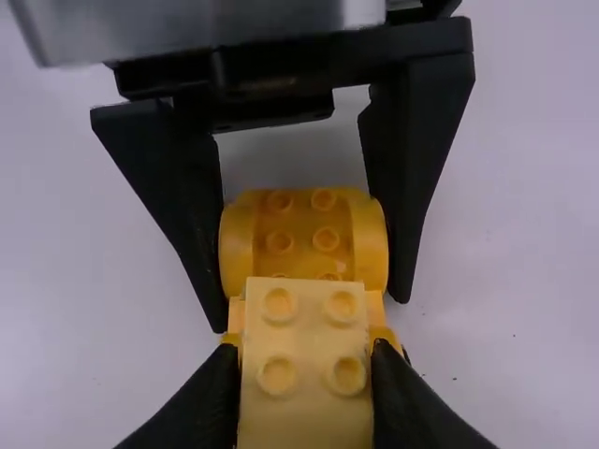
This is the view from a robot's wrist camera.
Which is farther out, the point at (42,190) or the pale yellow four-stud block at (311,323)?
The point at (42,190)
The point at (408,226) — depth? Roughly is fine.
11 cm
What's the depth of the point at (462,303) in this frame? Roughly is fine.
14 cm
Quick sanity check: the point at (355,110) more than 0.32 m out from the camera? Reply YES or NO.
NO
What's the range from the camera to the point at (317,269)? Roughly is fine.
12 cm
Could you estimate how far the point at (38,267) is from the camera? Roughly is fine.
15 cm
